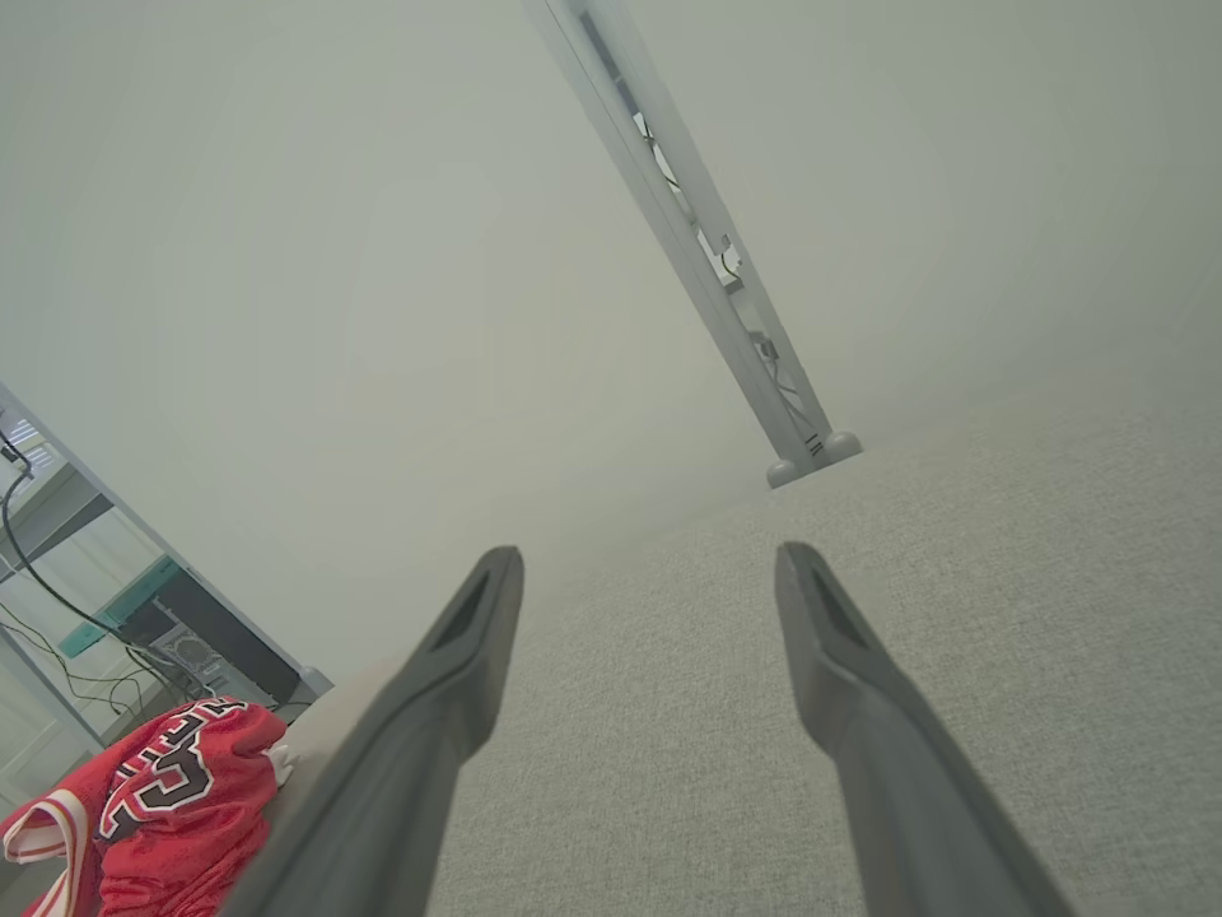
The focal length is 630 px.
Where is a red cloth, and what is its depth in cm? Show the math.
Location: (152, 819)
Edges: (23, 806), (262, 806)
Size in pixels = 262 - 23 = 239 px
Real size ≈ 14.8 cm
Distance from the camera = focal length · real size / size in pixels = 630 · 14.8 / 239 = 39.0 cm
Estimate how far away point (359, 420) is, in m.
0.84
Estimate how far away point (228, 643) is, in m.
1.78
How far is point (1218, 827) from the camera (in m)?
0.16
